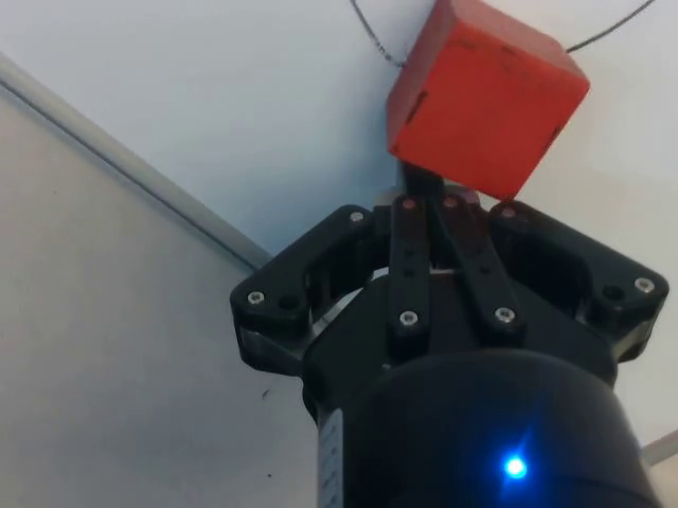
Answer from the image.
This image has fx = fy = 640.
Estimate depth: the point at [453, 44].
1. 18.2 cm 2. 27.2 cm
1
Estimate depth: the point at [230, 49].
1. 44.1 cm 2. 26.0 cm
2
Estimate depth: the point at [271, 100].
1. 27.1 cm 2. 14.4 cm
1
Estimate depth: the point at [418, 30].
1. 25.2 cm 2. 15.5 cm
1
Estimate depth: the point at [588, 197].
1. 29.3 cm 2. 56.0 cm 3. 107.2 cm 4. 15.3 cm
1
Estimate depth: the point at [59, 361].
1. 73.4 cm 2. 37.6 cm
2
